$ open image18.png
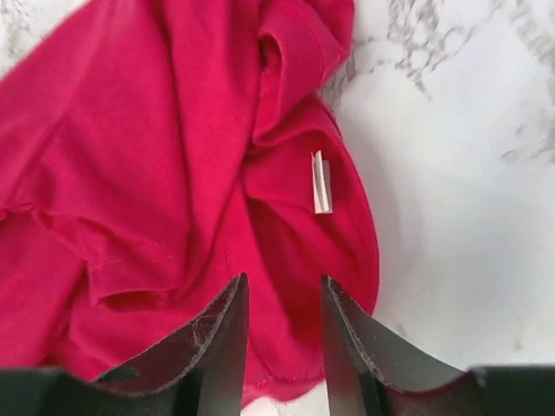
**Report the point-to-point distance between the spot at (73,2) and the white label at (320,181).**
About 6.7 inches apart.

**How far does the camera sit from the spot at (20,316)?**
8.1 inches.

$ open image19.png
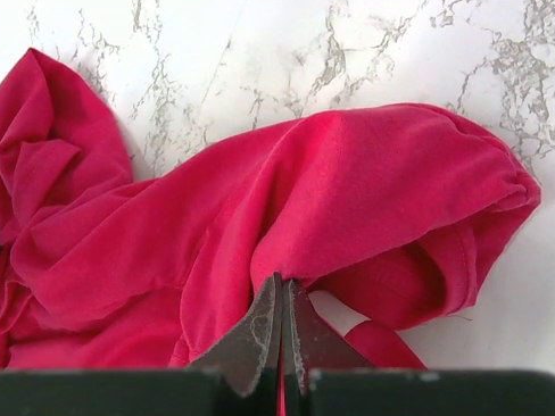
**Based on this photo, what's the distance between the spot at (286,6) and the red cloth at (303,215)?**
7.0 inches

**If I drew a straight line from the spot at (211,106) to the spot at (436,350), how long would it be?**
Looks like 7.6 inches.

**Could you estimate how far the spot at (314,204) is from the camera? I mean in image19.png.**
Approximately 6.0 inches.

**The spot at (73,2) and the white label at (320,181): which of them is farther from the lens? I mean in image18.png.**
The spot at (73,2) is further away.

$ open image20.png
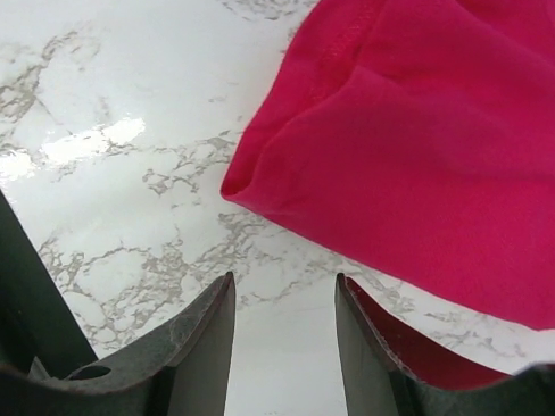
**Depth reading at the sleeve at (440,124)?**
Depth: 7.9 inches.

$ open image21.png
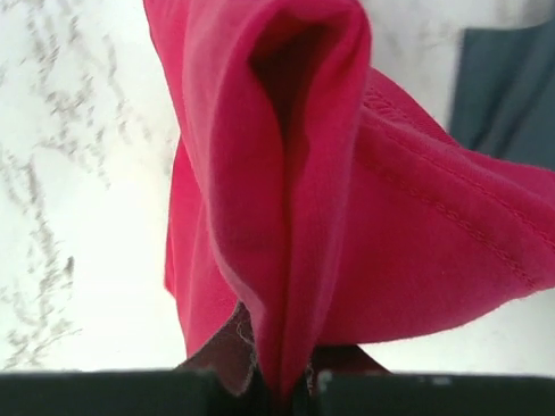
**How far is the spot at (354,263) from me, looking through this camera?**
I'd say 3.9 inches.

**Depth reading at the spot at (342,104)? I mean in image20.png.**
Looks like 7.3 inches.

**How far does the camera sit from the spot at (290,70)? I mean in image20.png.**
I'd estimate 7.1 inches.

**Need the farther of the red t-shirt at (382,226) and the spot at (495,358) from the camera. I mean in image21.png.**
The spot at (495,358) is further.

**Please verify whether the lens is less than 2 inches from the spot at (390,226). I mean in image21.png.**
Nope.

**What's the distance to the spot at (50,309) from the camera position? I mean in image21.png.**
12.1 inches, roughly.

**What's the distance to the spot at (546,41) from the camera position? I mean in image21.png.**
The depth is 9.5 inches.

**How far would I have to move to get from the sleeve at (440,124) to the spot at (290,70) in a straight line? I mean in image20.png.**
The distance is about 2.9 inches.

